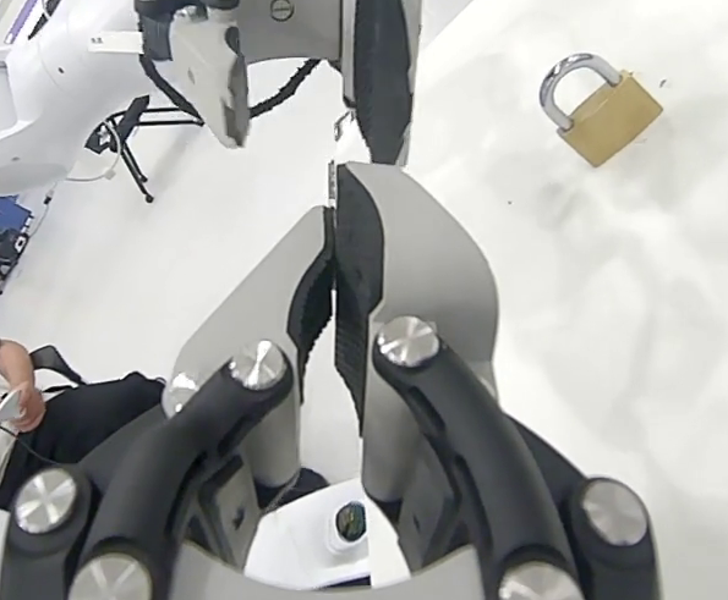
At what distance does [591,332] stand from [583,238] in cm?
5.3

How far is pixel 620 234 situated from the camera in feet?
0.981

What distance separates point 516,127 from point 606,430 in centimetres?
20.3

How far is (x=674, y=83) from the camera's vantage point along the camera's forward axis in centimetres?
30.4

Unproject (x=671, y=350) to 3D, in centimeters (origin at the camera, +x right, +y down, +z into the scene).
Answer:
(12.9, 2.0, 26.1)

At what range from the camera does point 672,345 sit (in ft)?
0.857

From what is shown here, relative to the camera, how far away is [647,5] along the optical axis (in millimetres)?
335

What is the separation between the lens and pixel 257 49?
202 millimetres

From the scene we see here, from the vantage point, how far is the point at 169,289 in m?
3.031

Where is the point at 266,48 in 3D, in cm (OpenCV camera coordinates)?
(-3.4, -9.2, 20.2)

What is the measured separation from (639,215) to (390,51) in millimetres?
173

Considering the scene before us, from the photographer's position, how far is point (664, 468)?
24.7 centimetres

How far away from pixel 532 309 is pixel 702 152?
0.111 m

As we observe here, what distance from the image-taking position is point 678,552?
0.768ft
